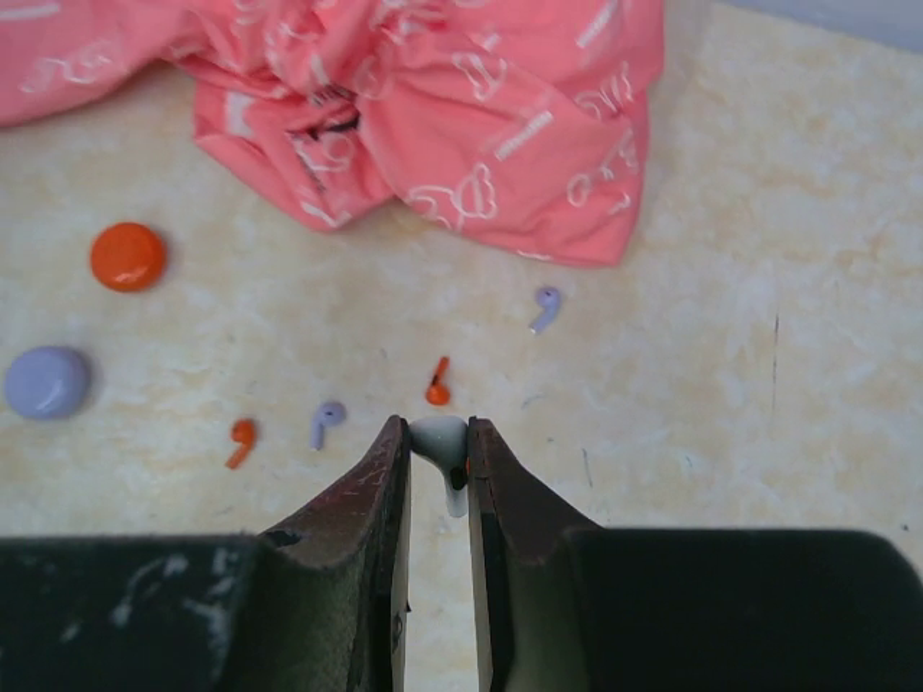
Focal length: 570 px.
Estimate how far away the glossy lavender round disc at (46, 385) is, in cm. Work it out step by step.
Real size ≈ 4.7 cm
Endpoints: (46, 346), (46, 418)
Size in the image = 418 - 346 = 72 px
Distance = focal length * real size / size in the image = 570 * 4.7 / 72 = 37.2 cm
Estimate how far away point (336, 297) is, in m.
0.39
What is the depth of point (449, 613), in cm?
34.9
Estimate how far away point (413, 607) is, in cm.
35.0
